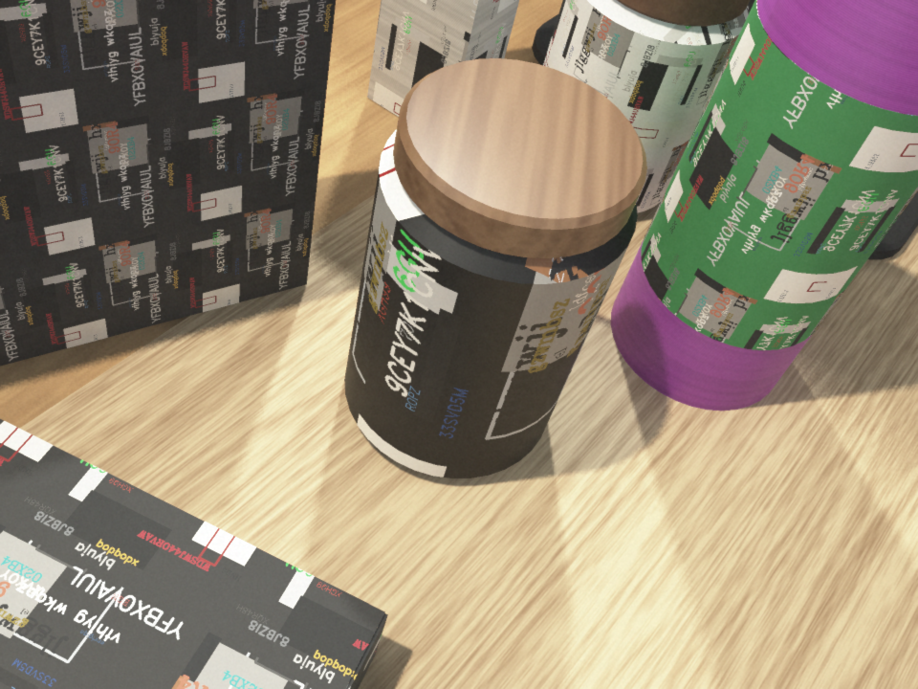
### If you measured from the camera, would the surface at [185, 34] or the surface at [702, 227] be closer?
The surface at [185, 34].

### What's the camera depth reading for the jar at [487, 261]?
About 26.9 cm.

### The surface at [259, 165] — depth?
About 33.7 cm.

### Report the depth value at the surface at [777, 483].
About 38.3 cm.

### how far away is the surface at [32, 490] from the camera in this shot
About 28.9 cm.

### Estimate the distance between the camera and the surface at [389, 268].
About 29.1 cm.

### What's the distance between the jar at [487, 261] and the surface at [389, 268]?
About 3.6 cm.

